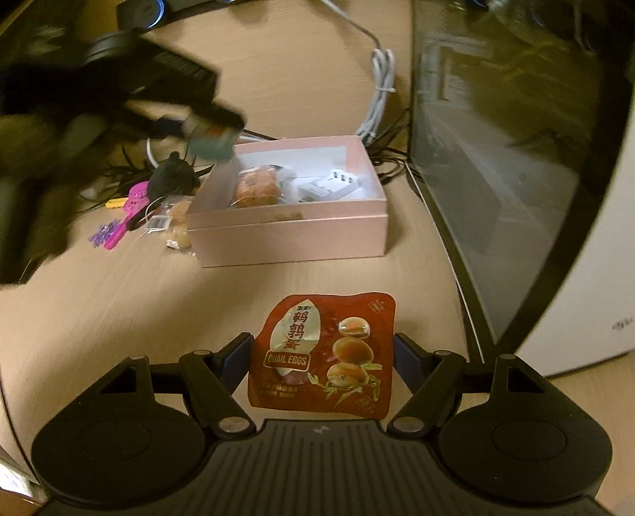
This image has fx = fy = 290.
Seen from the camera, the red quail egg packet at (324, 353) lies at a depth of 4.8 inches.
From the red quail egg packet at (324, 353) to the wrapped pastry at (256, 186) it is 11.6 inches.
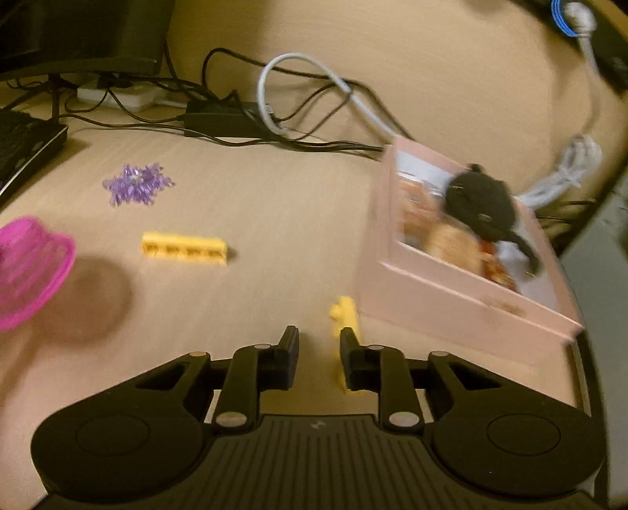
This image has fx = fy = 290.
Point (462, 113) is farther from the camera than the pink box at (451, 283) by 5.2 inches.
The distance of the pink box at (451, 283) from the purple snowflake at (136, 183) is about 10.9 inches.
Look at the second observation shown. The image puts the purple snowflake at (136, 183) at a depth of 9.1 inches.
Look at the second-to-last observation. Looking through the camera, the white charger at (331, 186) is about 16.1 inches away.
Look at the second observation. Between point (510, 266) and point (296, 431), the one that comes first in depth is point (296, 431).
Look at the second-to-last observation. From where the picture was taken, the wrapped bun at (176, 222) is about 12.3 inches away.
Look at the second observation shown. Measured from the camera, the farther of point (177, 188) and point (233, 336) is point (177, 188).
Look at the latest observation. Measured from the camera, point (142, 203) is 8.6 inches away.
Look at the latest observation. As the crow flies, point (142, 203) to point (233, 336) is 5.8 inches.
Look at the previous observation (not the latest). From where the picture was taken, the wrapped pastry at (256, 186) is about 14.4 inches away.
